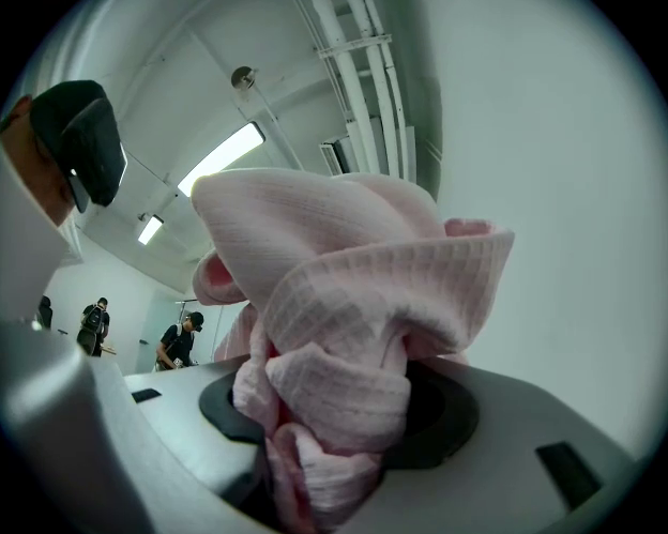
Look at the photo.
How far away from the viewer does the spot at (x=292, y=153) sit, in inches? 64.9 inches
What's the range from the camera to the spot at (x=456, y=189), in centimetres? 91.8 centimetres
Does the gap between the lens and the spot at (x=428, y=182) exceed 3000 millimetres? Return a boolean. false
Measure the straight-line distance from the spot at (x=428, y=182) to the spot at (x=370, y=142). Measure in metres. 0.779 metres
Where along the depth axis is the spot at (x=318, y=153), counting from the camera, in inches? 69.3 inches
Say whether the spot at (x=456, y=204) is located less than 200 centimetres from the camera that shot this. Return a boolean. true
